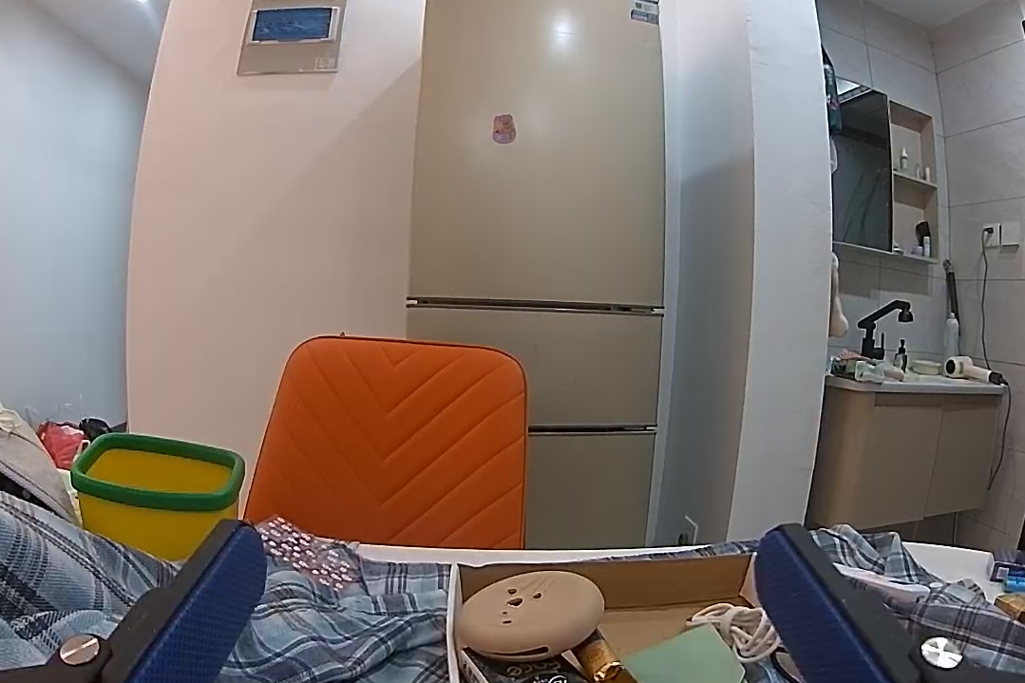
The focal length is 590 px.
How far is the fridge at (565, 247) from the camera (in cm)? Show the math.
Physical span ≈ 50.8 cm
Opposite edges: (412, 242), (664, 251)
Span in the image = √((664 - 412)² + (251 - 242)²) = 252 px
Distance = focal length × physical span / span in the image = 590 × 50.8 / 252 = 118.9 cm
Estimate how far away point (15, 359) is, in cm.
216.8
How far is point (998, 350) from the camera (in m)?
1.52
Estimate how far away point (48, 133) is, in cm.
220.7
